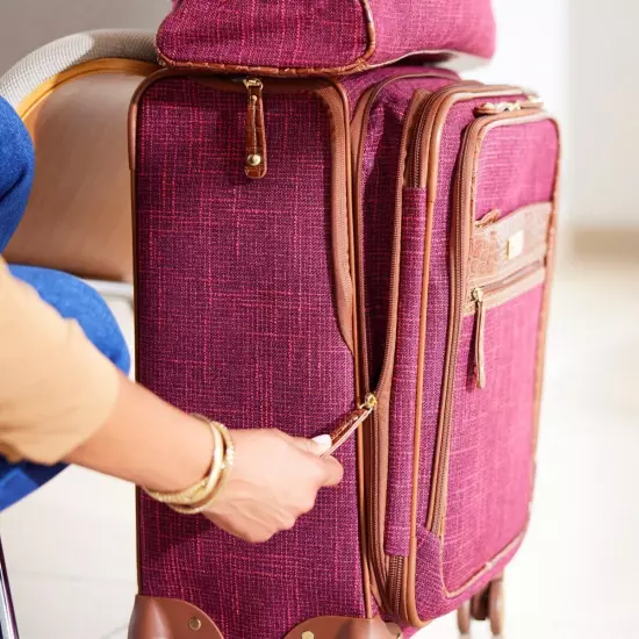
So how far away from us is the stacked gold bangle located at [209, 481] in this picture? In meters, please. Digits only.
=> 1.22
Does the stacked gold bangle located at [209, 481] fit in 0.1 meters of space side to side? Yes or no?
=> yes
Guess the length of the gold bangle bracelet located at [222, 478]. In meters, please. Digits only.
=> 0.06
